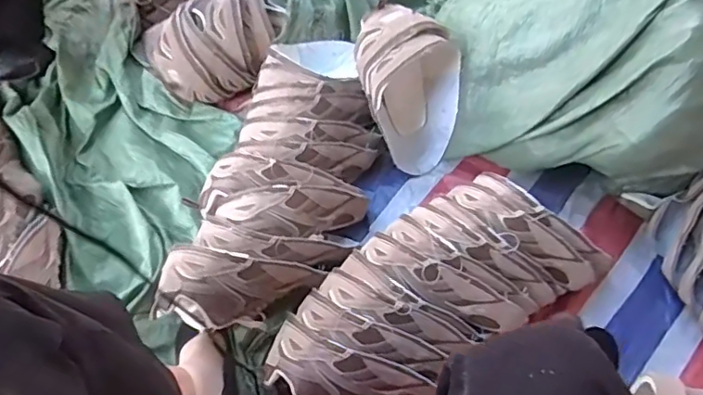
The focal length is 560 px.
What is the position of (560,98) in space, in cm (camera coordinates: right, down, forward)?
(31.2, -14.7, 83.8)

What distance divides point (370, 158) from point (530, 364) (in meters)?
0.61

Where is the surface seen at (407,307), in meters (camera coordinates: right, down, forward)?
(0.073, 0.144, 0.733)

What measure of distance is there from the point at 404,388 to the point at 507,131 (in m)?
0.43

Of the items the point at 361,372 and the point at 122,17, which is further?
the point at 122,17

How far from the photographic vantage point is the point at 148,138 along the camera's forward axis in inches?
40.12

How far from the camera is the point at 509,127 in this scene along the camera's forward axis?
34.93 inches

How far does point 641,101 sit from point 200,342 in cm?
68.8

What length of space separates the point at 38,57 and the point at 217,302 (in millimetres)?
678

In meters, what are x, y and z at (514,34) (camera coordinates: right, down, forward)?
(0.257, -0.257, 0.886)

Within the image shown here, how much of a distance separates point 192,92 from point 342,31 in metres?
0.30

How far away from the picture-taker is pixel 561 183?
3.254 feet

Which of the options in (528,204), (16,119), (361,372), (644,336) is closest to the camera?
(361,372)

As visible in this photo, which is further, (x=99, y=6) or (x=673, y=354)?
(x=99, y=6)

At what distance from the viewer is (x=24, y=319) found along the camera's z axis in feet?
1.36

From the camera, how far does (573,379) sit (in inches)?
14.32

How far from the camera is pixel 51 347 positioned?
0.42 meters

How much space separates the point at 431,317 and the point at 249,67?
1.835 feet

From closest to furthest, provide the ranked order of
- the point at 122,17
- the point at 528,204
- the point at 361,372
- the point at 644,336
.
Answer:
the point at 361,372 → the point at 528,204 → the point at 644,336 → the point at 122,17

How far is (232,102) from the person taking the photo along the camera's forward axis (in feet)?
3.50

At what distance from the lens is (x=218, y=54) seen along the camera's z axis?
3.251ft

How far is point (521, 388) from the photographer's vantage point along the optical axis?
14.54 inches
